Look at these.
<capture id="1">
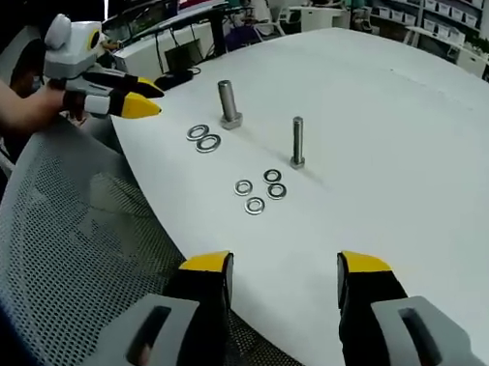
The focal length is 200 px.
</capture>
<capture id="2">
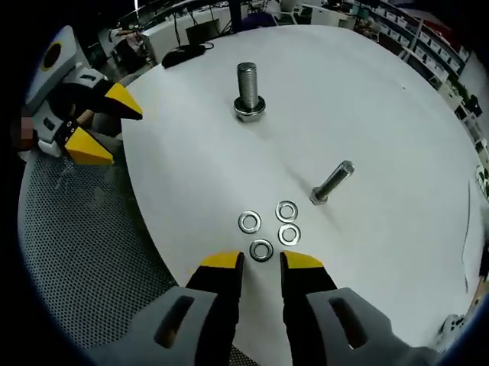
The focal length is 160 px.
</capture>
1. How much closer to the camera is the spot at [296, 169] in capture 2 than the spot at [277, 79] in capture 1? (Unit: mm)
227 mm
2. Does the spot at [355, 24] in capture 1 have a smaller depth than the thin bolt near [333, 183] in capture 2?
No
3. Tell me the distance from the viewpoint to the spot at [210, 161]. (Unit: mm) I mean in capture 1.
About 251 mm
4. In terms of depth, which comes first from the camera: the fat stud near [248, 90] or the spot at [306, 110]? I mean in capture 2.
The fat stud near [248, 90]
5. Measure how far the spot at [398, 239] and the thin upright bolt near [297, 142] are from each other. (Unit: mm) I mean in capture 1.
About 138 mm
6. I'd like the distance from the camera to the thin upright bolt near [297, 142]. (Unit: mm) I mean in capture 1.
About 194 mm
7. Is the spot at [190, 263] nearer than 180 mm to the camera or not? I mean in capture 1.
Yes
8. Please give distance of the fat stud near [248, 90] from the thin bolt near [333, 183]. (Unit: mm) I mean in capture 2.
About 117 mm
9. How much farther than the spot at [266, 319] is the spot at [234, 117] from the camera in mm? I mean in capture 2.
About 82 mm
